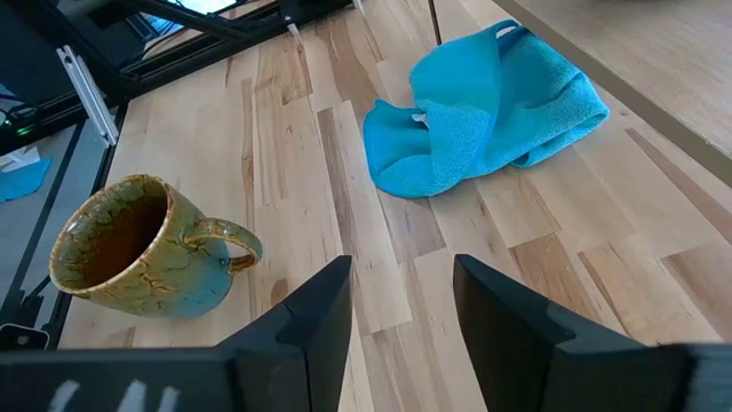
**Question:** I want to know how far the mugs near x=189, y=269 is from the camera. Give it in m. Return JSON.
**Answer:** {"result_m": 0.284}

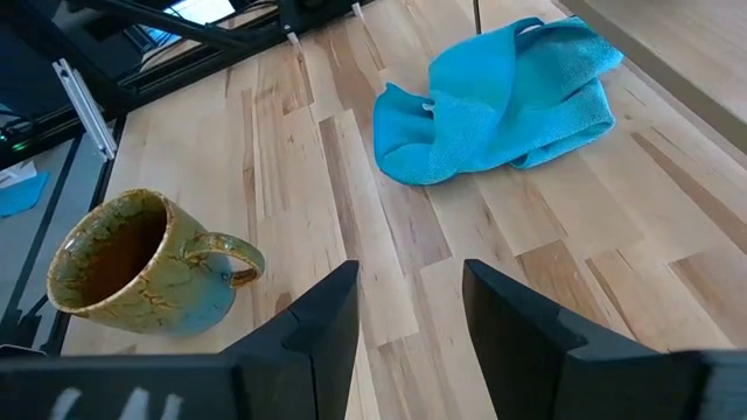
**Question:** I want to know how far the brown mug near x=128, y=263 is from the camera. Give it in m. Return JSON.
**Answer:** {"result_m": 0.325}

